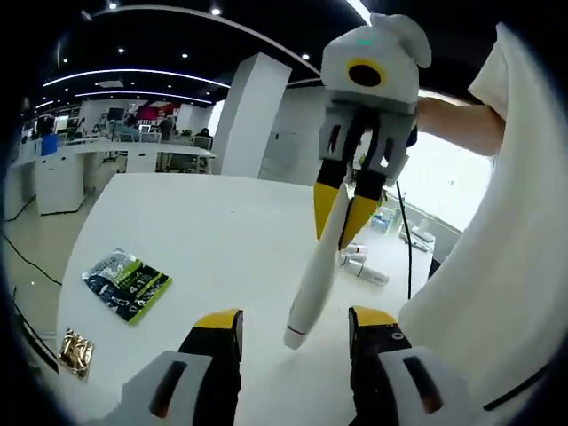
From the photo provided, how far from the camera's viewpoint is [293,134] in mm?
3310

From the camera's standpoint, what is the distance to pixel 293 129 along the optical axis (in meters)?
3.31

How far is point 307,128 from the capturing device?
310.4 centimetres

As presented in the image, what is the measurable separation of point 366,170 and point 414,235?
1302 mm

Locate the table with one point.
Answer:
(222, 222)

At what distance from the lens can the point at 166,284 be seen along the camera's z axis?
9.65 inches

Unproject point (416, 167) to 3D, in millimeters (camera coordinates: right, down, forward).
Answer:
(1660, -767, 2021)

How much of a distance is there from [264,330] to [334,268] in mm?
164

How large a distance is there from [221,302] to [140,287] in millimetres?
140

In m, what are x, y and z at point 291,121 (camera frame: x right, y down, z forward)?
(-0.017, -2.057, 3.326)

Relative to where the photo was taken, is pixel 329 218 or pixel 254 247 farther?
pixel 254 247

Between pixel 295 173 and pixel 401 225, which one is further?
pixel 295 173

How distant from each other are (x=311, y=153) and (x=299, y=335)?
3.24m

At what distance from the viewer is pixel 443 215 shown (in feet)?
5.96

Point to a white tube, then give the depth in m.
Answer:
(313, 282), 0.153 m

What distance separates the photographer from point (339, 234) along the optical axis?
0.472 feet

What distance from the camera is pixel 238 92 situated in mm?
2253

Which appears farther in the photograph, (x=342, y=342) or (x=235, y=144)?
(x=235, y=144)

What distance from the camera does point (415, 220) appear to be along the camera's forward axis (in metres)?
2.04
